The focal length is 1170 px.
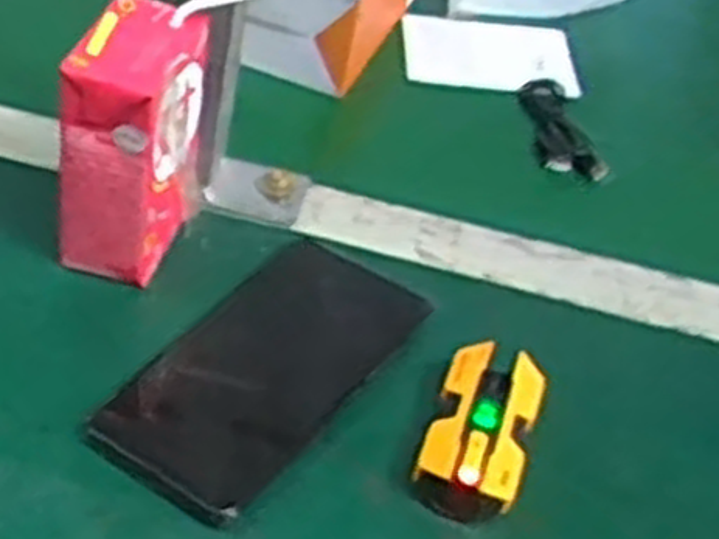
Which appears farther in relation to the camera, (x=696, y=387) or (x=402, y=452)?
(x=696, y=387)

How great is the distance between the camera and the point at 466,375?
493mm

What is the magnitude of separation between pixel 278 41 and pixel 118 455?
0.983 ft

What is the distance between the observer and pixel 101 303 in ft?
1.735

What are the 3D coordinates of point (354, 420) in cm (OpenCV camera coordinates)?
(-0.2, 6.3, 48.9)

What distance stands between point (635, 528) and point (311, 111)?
32.1cm

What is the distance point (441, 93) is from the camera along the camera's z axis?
70.9cm

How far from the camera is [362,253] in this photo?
56.3 centimetres

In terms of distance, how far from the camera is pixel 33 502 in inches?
17.19

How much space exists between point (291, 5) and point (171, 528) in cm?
32.4

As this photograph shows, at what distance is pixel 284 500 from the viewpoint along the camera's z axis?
0.450m

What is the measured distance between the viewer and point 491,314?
0.545 m

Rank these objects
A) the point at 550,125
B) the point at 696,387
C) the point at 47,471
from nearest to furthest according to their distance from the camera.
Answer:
the point at 47,471
the point at 696,387
the point at 550,125

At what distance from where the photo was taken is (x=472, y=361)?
0.498 metres

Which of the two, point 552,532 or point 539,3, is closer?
point 552,532

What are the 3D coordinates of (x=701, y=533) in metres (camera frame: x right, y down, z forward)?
(0.136, 0.106, 0.487)

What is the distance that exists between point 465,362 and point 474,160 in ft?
0.712

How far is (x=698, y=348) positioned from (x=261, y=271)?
206 mm

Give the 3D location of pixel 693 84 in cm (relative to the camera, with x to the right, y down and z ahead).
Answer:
(27.1, -15.0, 101.7)

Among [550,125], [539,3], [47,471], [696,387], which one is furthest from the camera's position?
[539,3]

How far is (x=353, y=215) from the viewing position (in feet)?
1.927

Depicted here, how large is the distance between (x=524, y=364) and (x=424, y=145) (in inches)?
9.00

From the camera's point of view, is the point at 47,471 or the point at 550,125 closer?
the point at 47,471
